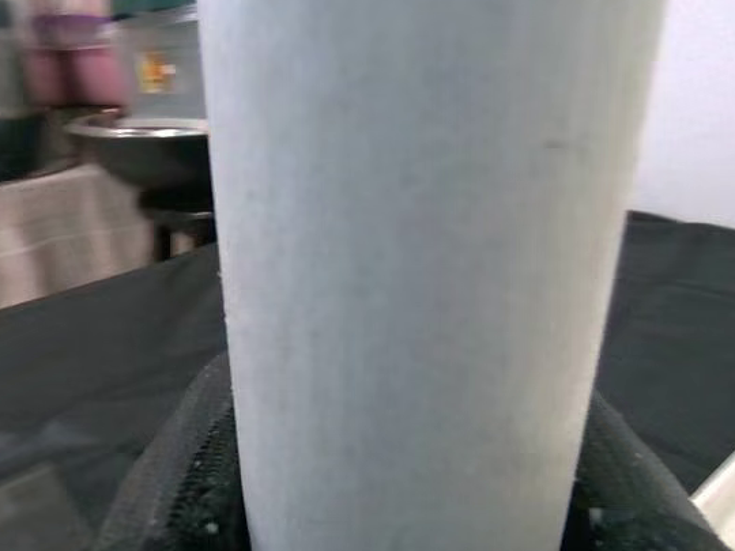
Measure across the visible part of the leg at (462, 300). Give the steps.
Actual size ≈ 4.0 cm
Edge pixels: (225, 300), (609, 300)
Size in the image = 609 − 225 = 384 px
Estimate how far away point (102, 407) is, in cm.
29.4
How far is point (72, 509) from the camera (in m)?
0.233
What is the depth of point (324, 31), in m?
0.044
